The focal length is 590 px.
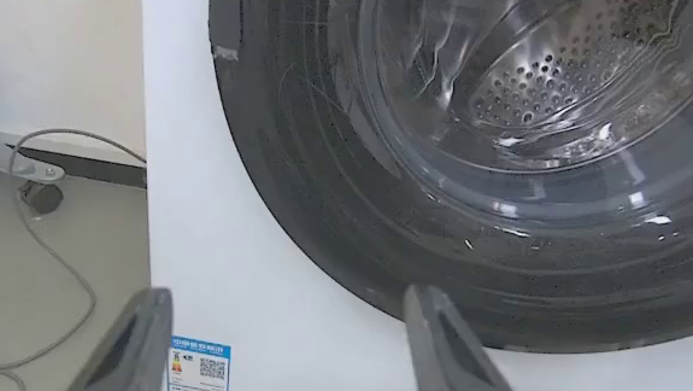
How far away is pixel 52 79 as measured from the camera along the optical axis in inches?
40.58

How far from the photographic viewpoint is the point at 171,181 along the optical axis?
0.488 m

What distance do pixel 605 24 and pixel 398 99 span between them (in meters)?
0.155

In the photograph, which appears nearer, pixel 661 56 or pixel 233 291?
pixel 661 56

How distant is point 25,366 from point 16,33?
1.965ft

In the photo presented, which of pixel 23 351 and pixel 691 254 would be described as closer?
pixel 691 254

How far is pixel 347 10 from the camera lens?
423mm

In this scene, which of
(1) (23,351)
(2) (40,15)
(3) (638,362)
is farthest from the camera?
(2) (40,15)

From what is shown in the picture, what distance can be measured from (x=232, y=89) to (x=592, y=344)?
345 mm

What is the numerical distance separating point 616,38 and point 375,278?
0.249 meters

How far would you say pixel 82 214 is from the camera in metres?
1.005

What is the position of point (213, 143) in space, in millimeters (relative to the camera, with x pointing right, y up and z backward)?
(-106, 40, -468)

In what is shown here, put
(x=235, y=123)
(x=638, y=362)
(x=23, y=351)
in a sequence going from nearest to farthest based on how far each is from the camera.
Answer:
(x=235, y=123) → (x=638, y=362) → (x=23, y=351)

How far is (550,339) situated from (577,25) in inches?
9.50

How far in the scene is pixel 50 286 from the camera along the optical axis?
825 millimetres

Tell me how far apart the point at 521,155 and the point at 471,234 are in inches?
3.09

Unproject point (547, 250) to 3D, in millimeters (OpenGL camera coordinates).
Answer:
(155, -44, -473)

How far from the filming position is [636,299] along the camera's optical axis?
465 mm

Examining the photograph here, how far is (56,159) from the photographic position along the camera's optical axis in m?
1.098

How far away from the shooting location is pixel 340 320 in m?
0.542

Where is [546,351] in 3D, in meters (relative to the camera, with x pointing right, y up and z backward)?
(0.165, -0.130, -0.492)

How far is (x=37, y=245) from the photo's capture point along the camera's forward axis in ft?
2.993
